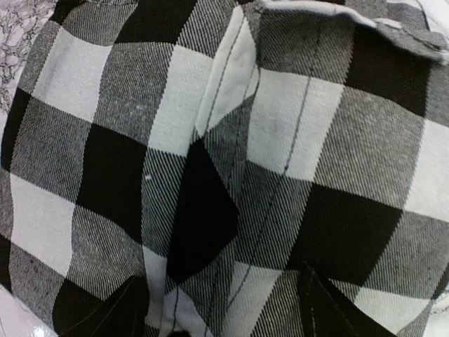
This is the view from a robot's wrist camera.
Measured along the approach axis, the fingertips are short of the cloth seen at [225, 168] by 0.8 inches.
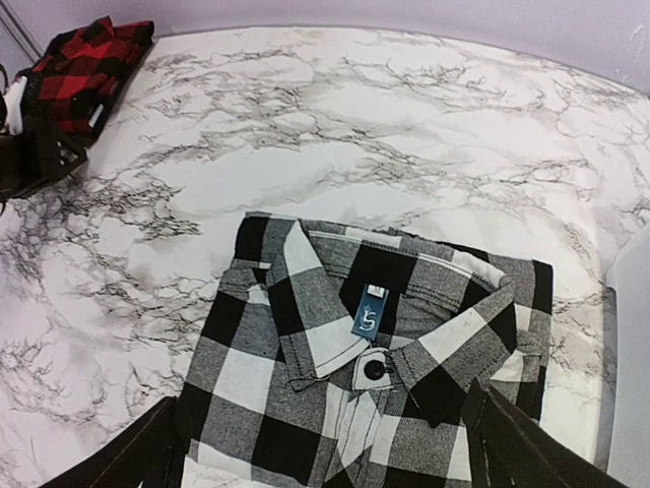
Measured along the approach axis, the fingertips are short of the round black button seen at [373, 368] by 3.4 inches.
